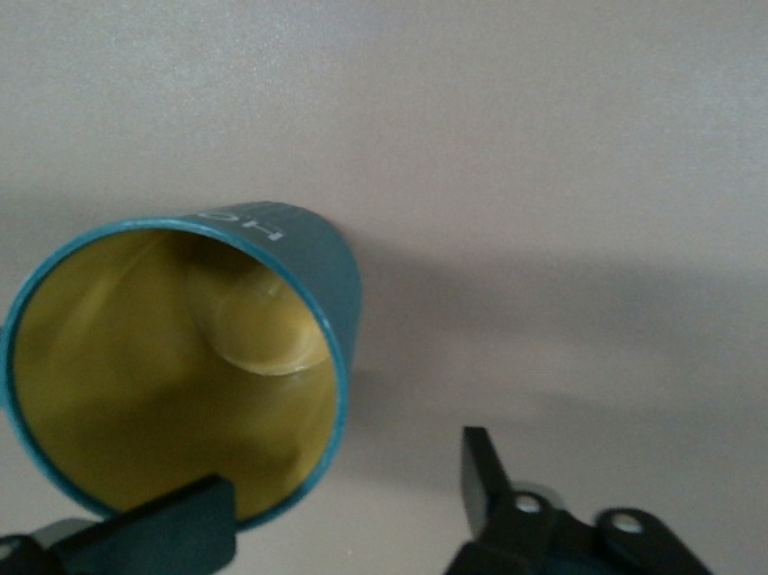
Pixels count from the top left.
### how much further forward from the gripper tips to the cup
I need it in cm.
3.7 cm.

### how much do i slide the jaws over and up or down so they're lined up on the cup
I need it in cm.
7.1 cm left, 2.1 cm up.

